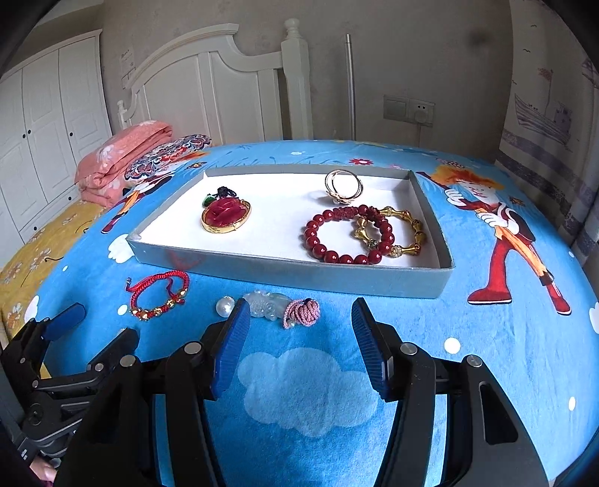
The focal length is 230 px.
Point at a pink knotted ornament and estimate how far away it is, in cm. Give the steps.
Pixel: (303, 311)
Endpoints: (283, 314), (320, 311)
Size in the image = √((320 - 283)² + (314 - 311)²) = 37 px
True size ≈ 2.4 cm
Depth = focal length × true size / size in the image = 230 × 2.4 / 37 = 14.9 cm
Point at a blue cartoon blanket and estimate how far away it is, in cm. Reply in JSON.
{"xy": [314, 393], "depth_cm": 11.2}
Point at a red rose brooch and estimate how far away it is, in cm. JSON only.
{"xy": [225, 215], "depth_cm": 22.9}
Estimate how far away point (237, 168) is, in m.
0.302
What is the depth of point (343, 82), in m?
0.643
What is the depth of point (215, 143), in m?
0.981
